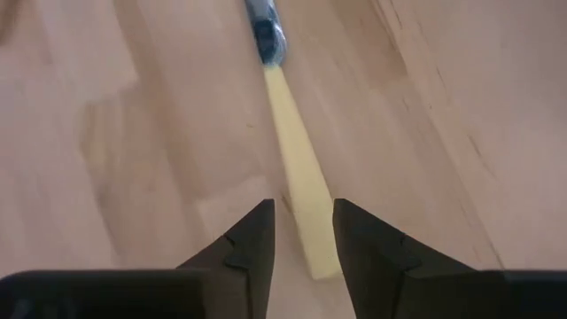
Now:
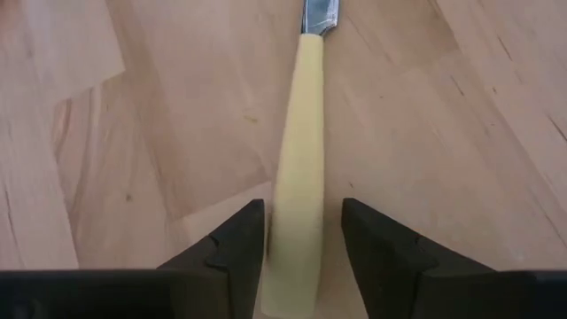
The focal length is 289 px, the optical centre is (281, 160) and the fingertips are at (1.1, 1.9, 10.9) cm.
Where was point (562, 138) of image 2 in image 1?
[474, 154]
